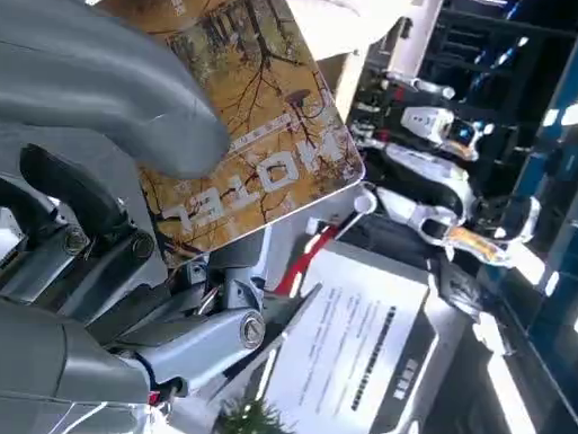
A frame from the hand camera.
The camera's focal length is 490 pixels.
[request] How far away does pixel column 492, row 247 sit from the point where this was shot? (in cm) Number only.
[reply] 201.3
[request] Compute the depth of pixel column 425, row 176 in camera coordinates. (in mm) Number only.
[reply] 1969
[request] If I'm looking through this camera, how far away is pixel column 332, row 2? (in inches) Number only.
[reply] 34.3
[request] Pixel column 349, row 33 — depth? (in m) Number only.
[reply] 0.897
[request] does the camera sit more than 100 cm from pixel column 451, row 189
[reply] yes
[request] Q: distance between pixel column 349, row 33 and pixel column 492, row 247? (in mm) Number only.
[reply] 1378
